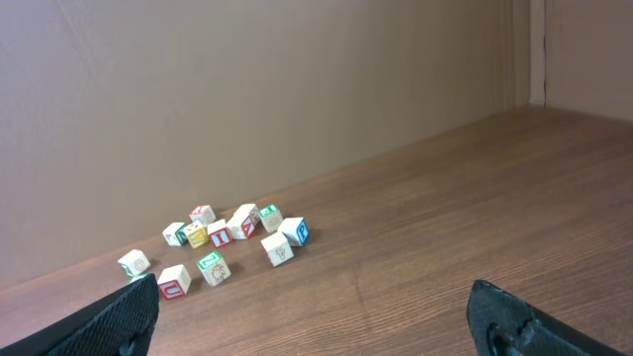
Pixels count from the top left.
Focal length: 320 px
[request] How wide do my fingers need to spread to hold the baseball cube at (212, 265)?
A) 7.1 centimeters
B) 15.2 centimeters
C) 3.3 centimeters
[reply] C) 3.3 centimeters
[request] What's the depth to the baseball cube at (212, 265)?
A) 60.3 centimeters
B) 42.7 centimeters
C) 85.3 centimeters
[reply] B) 42.7 centimeters
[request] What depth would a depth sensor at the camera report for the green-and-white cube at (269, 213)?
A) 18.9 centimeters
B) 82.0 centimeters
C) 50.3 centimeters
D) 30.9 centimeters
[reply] C) 50.3 centimeters
